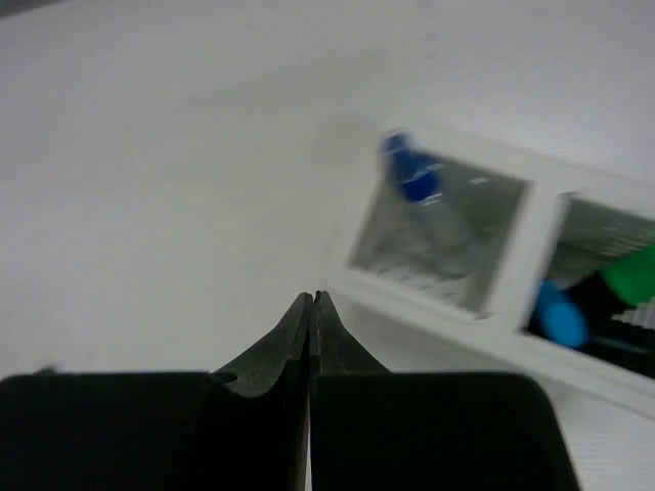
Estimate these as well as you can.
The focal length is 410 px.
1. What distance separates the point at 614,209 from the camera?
7.7 in
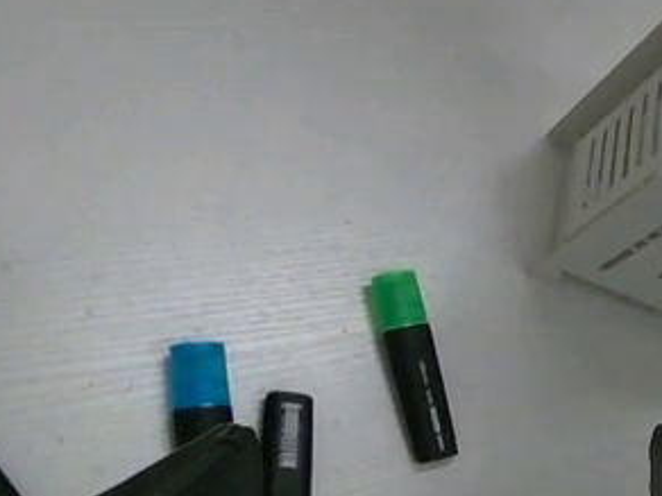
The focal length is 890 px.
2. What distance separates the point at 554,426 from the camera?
19.4 in
